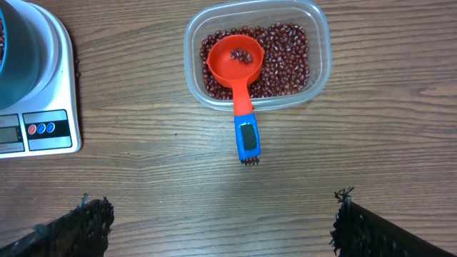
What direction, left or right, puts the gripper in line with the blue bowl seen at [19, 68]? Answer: Left.
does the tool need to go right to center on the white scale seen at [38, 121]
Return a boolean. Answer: False
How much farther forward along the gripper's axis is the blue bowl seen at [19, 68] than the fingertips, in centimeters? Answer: 19.5 centimeters.
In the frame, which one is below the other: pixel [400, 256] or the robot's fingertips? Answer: Pixel [400, 256].
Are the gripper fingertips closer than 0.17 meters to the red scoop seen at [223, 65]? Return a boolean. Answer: False
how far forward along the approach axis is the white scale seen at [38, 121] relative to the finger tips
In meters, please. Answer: 0.228 meters.
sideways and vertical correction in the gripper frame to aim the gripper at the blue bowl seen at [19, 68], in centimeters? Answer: Left by 23.9 centimeters, up by 2.3 centimeters.
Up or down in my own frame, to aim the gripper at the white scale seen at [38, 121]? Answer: Down.
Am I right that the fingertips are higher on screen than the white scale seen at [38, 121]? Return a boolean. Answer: False.
